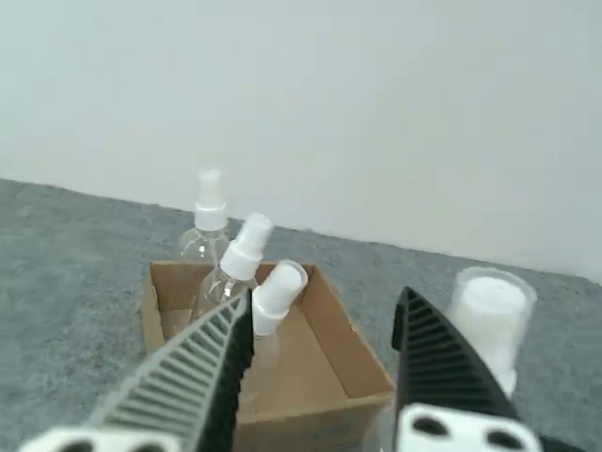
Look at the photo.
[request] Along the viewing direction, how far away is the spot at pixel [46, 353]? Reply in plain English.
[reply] 0.292 m, roughly.
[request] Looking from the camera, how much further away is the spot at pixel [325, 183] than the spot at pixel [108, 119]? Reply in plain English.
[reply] It's 0.092 m deeper.
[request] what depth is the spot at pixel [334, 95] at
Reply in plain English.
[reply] The depth is 0.474 m.
